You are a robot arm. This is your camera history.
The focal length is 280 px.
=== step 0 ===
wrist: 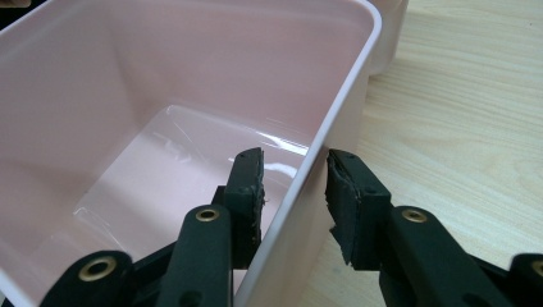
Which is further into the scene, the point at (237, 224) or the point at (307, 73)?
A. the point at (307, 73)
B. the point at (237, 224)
A
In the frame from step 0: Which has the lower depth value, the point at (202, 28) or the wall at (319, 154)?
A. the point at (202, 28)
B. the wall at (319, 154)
B
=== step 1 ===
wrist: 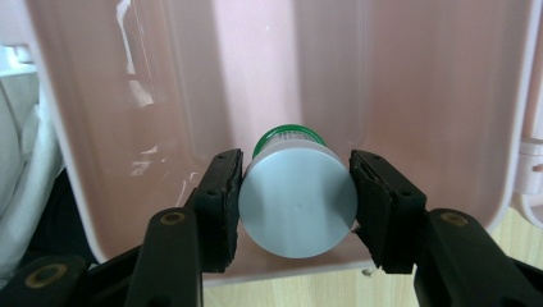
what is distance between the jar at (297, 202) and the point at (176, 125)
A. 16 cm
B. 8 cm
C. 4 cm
A
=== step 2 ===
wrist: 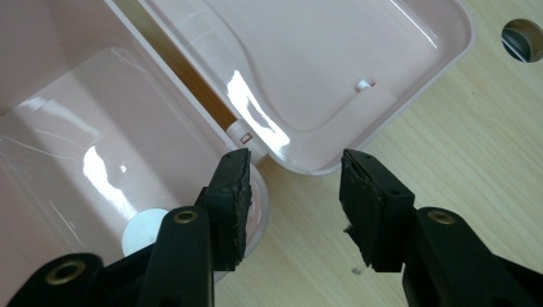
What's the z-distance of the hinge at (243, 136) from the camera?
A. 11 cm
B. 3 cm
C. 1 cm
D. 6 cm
A
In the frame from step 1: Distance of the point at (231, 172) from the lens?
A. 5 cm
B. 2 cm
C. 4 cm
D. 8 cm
D
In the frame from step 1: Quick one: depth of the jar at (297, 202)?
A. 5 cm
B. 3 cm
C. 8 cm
C
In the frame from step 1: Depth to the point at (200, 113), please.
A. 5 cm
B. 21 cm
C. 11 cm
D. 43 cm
B
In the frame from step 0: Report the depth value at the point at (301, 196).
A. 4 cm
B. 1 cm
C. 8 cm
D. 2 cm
C
